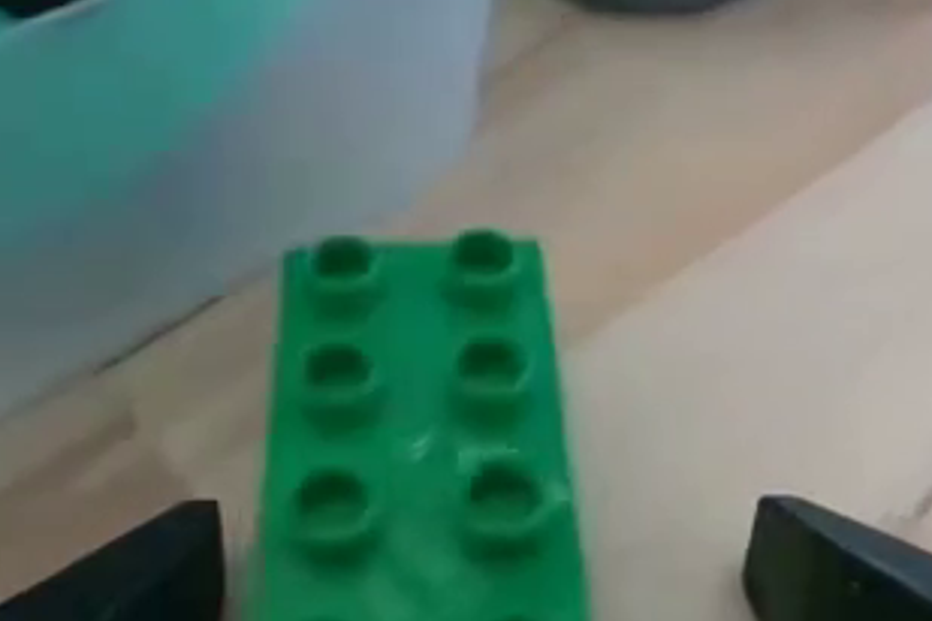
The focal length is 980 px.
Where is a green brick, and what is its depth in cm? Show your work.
Location: (417, 535)
Endpoints: (254, 539), (576, 530)
Apparent span = √((576 − 254)² + (539 − 530)²) = 322 px
Real span ≈ 3.0 cm
Distance from the camera = focal length × real span ÷ apparent span = 980 × 3.0 ÷ 322 = 9.1 cm
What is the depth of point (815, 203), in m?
0.14
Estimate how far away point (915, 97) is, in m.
0.16
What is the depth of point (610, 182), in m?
0.15
